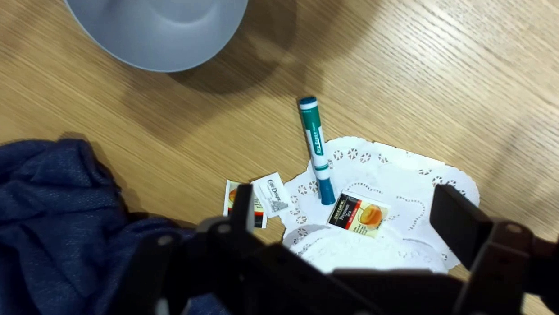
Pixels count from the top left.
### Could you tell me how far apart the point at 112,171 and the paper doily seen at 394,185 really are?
35.6 cm

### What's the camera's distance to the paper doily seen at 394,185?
39.9 cm

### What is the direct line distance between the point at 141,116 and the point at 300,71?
19.6 cm

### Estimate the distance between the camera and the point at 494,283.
8.2 cm

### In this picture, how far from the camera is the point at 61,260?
38.8 cm

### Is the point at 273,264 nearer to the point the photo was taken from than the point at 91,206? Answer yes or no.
yes

